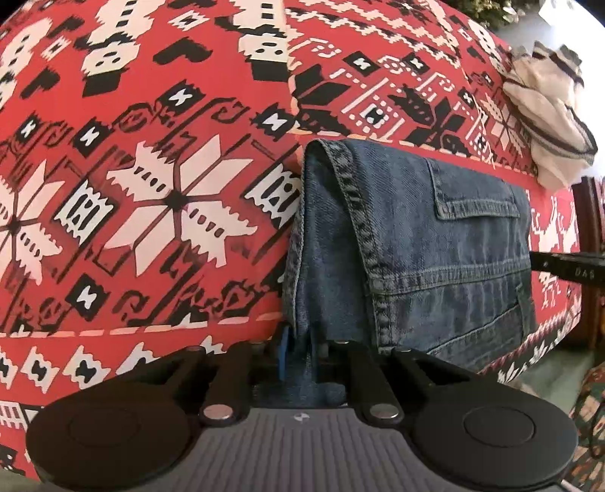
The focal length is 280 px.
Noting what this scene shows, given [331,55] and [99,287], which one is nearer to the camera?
[99,287]

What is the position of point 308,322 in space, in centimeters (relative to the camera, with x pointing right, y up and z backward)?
(0.3, -3.4, -16.0)

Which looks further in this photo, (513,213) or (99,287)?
(513,213)

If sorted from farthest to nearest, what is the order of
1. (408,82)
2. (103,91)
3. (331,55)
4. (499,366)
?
(499,366)
(408,82)
(331,55)
(103,91)

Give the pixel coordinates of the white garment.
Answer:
(545, 125)

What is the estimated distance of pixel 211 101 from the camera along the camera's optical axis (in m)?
0.16

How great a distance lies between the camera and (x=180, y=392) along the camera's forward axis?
0.212ft

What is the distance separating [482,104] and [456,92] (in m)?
0.05

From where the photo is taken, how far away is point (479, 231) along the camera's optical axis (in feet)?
0.62

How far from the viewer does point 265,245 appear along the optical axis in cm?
17.0

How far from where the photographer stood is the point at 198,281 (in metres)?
0.16

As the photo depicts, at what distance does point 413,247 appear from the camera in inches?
6.56

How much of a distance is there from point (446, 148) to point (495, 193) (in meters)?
0.06

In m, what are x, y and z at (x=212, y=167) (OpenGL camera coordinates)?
(-0.056, 0.059, -0.161)

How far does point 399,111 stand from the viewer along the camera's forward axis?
0.21m

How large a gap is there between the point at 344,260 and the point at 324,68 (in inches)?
6.19

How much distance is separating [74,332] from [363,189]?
0.661 feet

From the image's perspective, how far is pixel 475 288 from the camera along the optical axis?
18.8cm

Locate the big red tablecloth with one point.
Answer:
(151,189)
